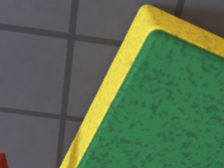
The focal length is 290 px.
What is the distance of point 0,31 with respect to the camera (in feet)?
0.41

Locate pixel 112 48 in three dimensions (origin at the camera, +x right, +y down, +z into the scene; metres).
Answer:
(0.000, -0.016, 0.127)

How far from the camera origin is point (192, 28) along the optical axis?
11.2 centimetres

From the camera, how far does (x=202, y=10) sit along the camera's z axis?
11.9 cm

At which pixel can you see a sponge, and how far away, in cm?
(182,126), 10.2 cm

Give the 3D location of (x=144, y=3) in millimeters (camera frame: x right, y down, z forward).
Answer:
(13, -33, 117)

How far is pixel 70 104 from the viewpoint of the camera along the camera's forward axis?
0.465ft

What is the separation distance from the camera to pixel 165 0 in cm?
11.7

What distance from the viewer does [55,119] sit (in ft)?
0.48

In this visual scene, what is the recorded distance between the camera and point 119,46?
12.7 cm

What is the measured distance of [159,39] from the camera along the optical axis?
86mm
